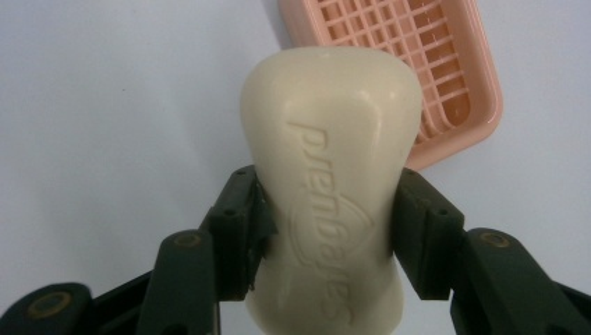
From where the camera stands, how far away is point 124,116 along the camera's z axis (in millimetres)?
152

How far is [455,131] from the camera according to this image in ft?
0.53

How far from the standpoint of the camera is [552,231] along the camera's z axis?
21.6 cm

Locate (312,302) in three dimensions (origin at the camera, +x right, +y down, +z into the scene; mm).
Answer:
(5, 37, 83)

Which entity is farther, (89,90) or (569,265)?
(569,265)

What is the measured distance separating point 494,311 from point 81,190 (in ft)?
0.57

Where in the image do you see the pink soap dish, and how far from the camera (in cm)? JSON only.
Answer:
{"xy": [431, 77], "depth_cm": 16.4}

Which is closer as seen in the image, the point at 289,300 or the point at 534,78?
the point at 289,300

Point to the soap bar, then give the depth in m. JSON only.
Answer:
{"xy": [335, 152], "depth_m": 0.074}

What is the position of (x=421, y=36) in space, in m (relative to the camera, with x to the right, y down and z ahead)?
(0.069, -0.071, 0.164)

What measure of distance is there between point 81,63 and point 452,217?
17.1 cm

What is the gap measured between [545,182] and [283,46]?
202mm

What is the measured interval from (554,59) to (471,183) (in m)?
0.10

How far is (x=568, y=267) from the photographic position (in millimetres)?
223

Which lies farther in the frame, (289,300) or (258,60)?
(258,60)

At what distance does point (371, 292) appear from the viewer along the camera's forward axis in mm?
83

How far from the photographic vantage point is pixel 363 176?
7.5 cm

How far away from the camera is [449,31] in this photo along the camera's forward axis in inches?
6.34

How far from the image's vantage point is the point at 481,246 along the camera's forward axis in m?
0.07
